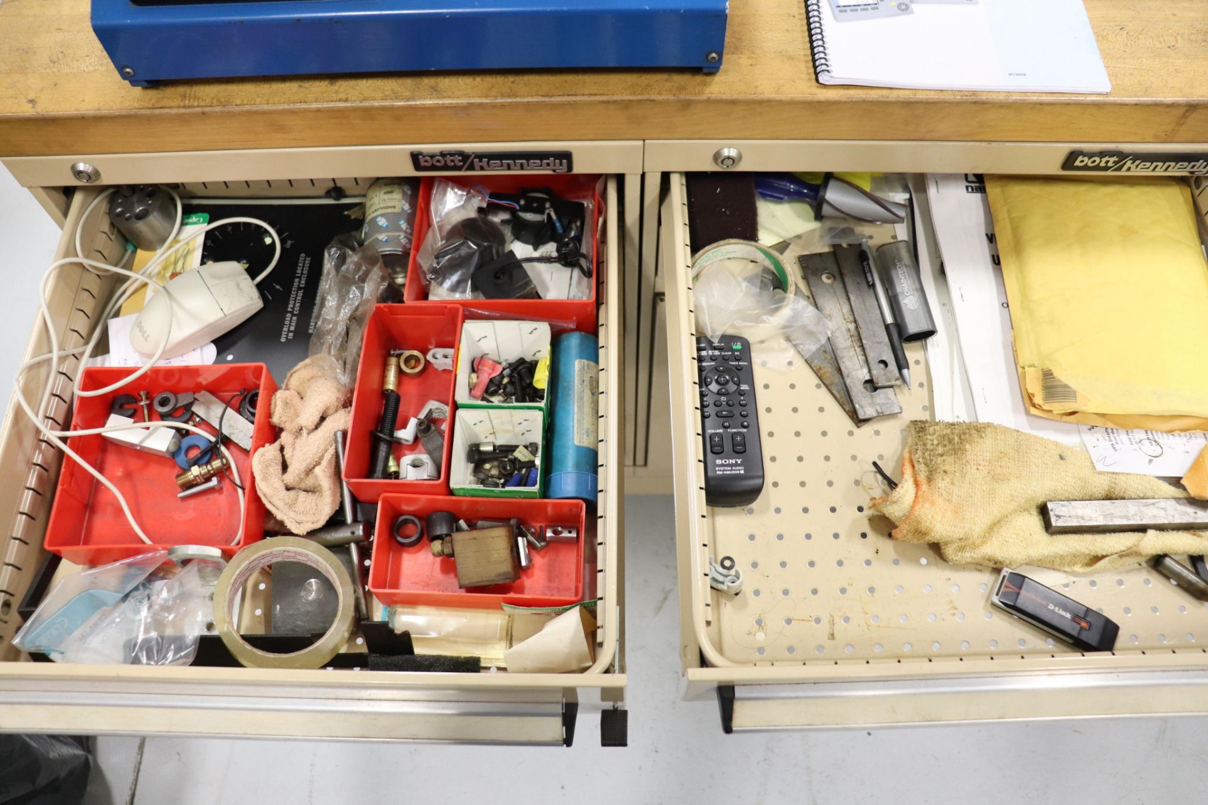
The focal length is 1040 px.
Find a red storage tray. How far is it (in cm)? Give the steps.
Location: (152, 475)
Edge pixels: (48, 549), (275, 385)
Apparent span = √((275 − 48)² + (549 − 385)²) = 280 px
Actual span ≈ 24.1 cm
Depth = focal length × actual span ÷ apparent span = 1040 × 24.1 ÷ 280 = 89.5 cm
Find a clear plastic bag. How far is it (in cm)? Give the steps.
Location: (124, 613)
Edge pixels: (14, 640), (211, 594)
Apparent span = √((211 − 14)² + (640 − 594)²) = 202 px
Actual span ≈ 16.3 cm
Depth = focal length × actual span ÷ apparent span = 1040 × 16.3 ÷ 202 = 83.9 cm
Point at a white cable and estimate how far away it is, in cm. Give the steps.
Location: (94, 339)
Edge pixels: (99, 482), (172, 194)
Apparent span = √((172 − 99)² + (482 − 194)²) = 297 px
Actual span ≈ 26.8 cm
Depth = focal length × actual span ÷ apparent span = 1040 × 26.8 ÷ 297 = 93.8 cm
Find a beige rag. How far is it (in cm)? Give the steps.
Location: (303, 447)
Edge pixels: (291, 531), (318, 355)
Apparent span = √((318 − 291)² + (531 − 355)²) = 178 px
Actual span ≈ 15.2 cm
Depth = focal length × actual span ÷ apparent span = 1040 × 15.2 ÷ 178 = 88.8 cm
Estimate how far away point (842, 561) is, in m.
0.821
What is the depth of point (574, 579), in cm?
88.5
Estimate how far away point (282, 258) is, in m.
1.001
